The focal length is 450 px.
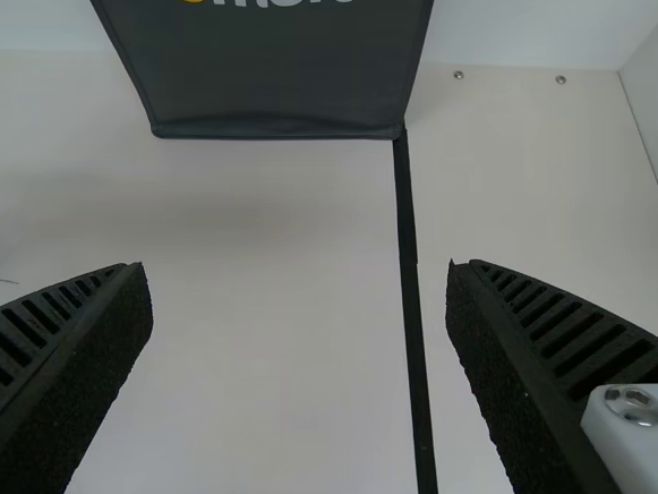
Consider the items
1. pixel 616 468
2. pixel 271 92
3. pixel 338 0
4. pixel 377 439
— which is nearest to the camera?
pixel 616 468

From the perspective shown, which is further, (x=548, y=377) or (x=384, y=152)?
(x=384, y=152)

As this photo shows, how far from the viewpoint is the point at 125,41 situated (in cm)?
40.8

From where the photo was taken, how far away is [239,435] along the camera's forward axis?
15.54 inches

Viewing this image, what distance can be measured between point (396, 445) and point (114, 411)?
255mm

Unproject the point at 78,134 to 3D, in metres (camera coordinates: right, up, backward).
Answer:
(-0.297, 0.134, -0.523)

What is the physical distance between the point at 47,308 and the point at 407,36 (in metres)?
0.399

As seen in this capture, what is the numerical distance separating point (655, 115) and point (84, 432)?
66.7cm

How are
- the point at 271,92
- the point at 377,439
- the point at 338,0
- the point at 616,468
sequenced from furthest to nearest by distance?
1. the point at 271,92
2. the point at 377,439
3. the point at 338,0
4. the point at 616,468

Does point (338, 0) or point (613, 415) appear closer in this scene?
point (613, 415)

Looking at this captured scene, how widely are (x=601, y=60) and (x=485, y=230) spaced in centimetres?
31.8

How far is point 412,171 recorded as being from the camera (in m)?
0.521

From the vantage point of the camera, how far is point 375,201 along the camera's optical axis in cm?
50.2

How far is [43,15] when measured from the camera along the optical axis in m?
0.530

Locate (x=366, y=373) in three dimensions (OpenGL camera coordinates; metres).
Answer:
(0.035, -0.120, -0.422)

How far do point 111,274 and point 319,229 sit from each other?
0.383 m

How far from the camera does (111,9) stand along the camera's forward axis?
376 mm

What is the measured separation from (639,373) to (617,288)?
1.561 ft

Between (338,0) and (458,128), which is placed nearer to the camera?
(338,0)

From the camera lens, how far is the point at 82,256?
0.459 meters

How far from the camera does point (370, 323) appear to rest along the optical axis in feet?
1.452

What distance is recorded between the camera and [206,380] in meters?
0.413

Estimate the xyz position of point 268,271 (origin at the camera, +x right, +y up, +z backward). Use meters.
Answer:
(-0.062, -0.025, -0.461)
